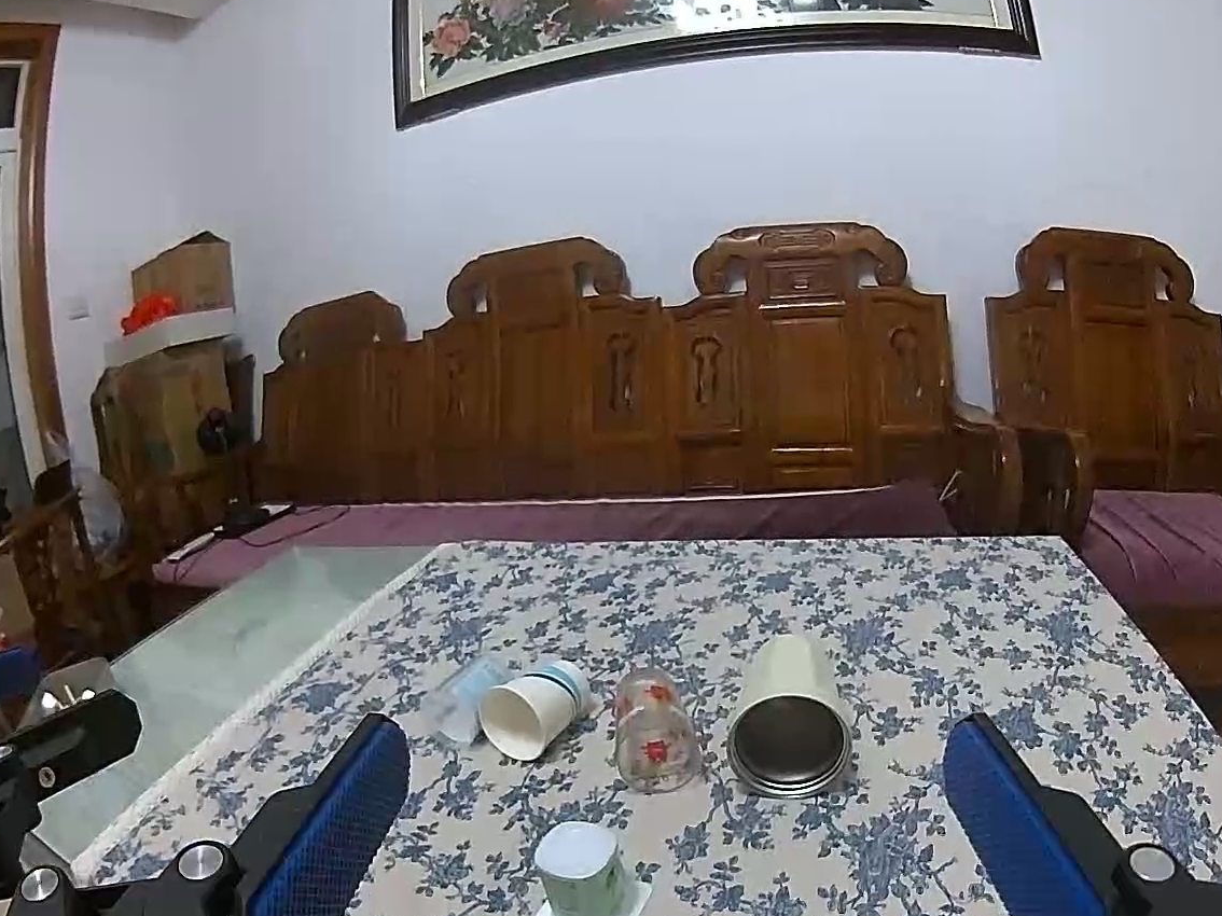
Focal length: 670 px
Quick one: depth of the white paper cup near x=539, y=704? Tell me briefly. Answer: The camera is separated from the white paper cup near x=539, y=704 by 52.3 centimetres.
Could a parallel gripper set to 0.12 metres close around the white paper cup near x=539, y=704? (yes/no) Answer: yes
